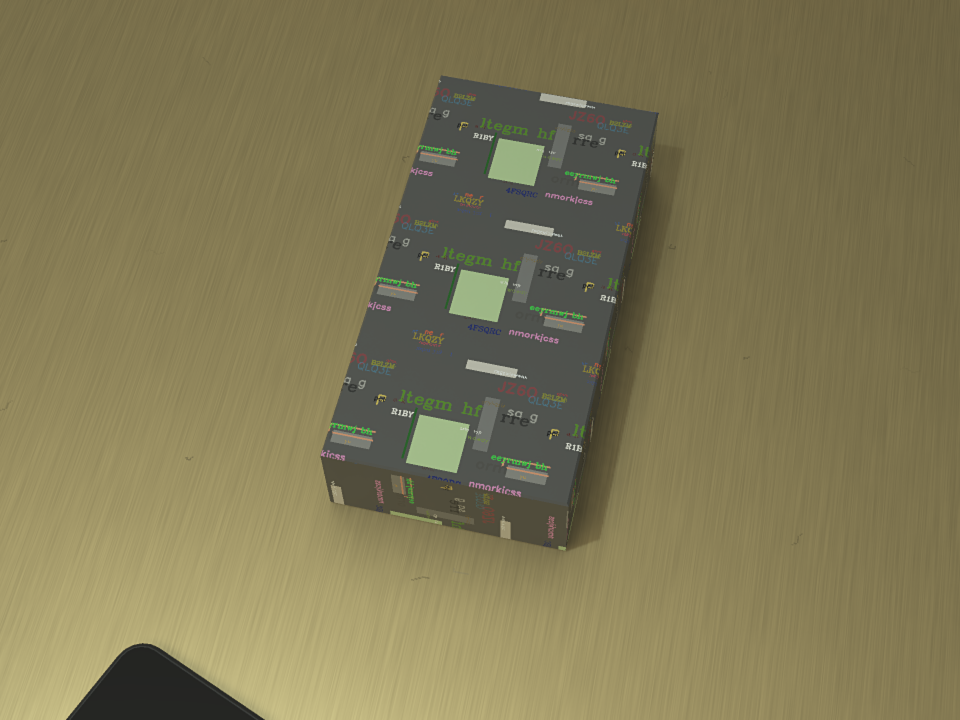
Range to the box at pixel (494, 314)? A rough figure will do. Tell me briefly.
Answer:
The box at pixel (494, 314) sits about 60 centimetres away.
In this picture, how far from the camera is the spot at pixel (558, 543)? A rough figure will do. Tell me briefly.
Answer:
Somewhere near 59 centimetres.
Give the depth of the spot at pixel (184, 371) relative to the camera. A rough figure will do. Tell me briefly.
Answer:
Estimated at 64 centimetres.
